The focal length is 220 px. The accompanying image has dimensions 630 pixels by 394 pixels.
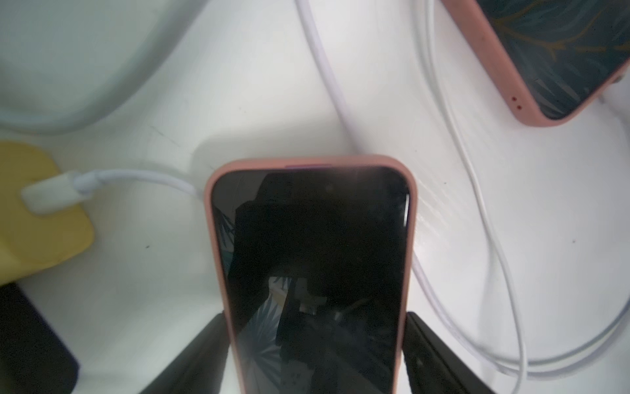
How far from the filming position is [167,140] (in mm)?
87

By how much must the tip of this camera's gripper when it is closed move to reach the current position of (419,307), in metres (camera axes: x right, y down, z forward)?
(0.056, 0.006, 0.022)

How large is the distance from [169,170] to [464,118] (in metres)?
0.13

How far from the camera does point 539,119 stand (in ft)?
0.30

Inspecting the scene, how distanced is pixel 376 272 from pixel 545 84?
9.7cm

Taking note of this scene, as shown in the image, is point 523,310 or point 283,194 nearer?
point 283,194

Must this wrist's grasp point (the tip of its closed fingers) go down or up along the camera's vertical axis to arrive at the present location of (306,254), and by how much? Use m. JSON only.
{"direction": "up", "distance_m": 0.031}

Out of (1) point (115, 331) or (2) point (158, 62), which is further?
(1) point (115, 331)

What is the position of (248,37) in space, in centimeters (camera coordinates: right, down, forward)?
(-2.4, -5.4, 8.1)

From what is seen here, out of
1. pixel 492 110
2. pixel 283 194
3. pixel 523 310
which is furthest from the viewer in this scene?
pixel 523 310

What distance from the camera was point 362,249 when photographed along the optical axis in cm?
7.8

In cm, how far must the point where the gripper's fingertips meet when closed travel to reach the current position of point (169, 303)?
6.9

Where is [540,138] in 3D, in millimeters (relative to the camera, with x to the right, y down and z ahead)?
(104, -25, 101)

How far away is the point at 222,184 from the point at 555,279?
0.18 m

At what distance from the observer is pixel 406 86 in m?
0.09

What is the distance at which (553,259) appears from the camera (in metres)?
0.12

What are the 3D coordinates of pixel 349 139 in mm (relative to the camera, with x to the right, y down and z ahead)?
(15, -22, 93)

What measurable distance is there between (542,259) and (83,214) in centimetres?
21.7

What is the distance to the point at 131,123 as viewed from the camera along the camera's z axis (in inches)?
3.34

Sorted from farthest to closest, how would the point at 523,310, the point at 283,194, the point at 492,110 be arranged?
the point at 523,310
the point at 492,110
the point at 283,194

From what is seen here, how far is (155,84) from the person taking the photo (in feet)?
0.27

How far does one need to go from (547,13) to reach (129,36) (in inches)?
5.99

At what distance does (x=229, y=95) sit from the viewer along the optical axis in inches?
3.36

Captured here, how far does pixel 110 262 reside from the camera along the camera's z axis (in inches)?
3.82

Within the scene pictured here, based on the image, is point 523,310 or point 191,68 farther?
point 523,310

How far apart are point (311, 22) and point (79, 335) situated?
16.4cm

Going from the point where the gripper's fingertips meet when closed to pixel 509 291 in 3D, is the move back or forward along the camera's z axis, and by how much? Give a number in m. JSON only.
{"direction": "forward", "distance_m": 0.025}
